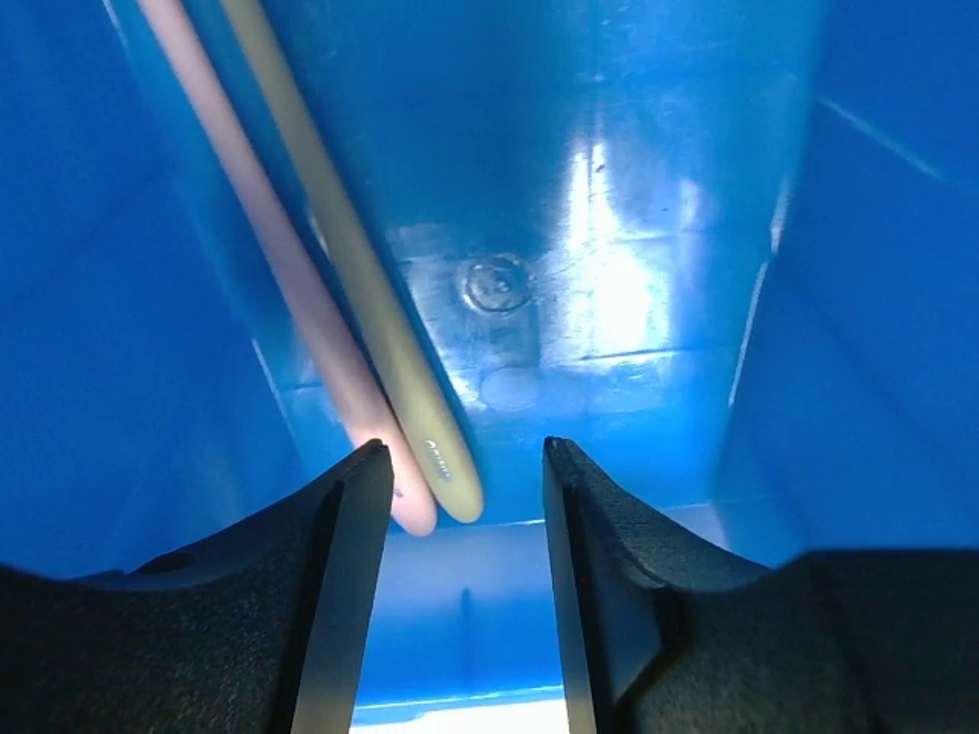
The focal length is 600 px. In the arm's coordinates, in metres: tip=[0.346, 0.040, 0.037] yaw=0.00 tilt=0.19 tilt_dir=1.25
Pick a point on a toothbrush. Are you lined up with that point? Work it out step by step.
Toothbrush: at (433, 435)
Where the gripper would land: (464, 400)
Error right in the picture ≈ -0.009 m
Error up in the picture ≈ -0.005 m
Picture right, in the arm's axes = (cos(yaw), sin(yaw)) = (cos(0.00), sin(0.00)) = (1.000, 0.000)
Picture up, in the arm's axes = (-sin(yaw), cos(yaw)) = (0.000, 1.000)
Move = error right × picture right + error up × picture up = -0.009 × (1.000, 0.000) + (-0.005) × (0.000, 1.000) = (-0.009, -0.005) m
Target = tip + move = (0.346, 0.040) + (-0.009, -0.005) = (0.337, 0.035) m
Length of the move = √((-0.009)² + (-0.005)²) = 0.010 m
Lined up (within 0.02 m)? 0.010 < 0.02, so yes
